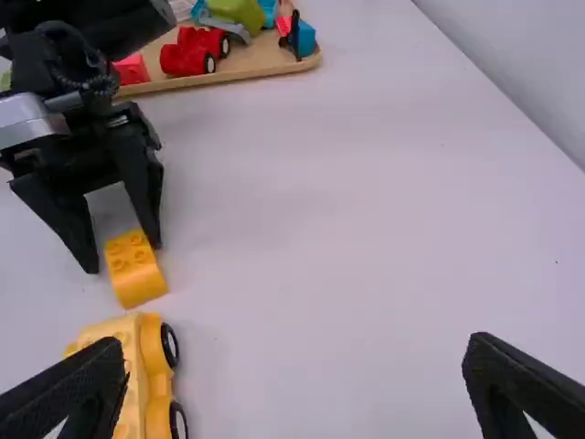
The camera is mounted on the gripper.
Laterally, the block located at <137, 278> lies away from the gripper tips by 11.0 centimetres left.
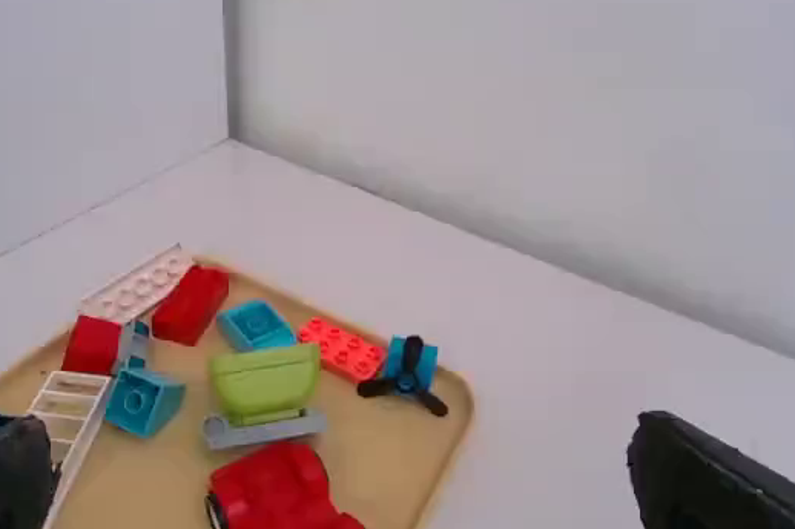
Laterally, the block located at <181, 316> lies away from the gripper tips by 11.2 centimetres left.
